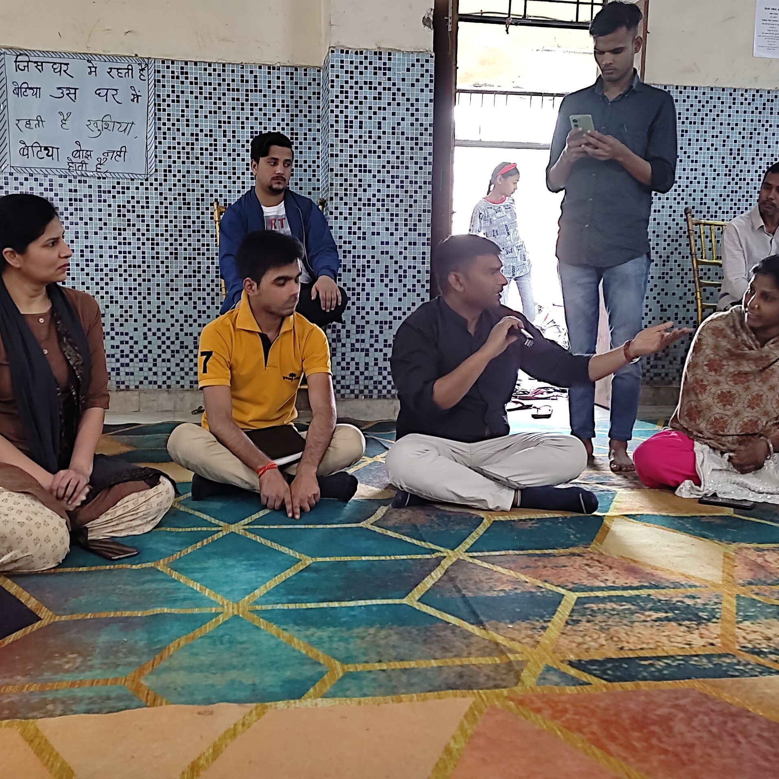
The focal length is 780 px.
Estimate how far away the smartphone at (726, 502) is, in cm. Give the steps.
Edge pixels: (698, 498), (754, 506)
Real size parallel to the image plane ≈ 17.7 cm
Size in the image = √((754 − 698)² + (506 − 498)²) = 57 px
Distance = focal length × real size ÷ size in the image = 780 × 17.7 ÷ 57 = 242.2 cm
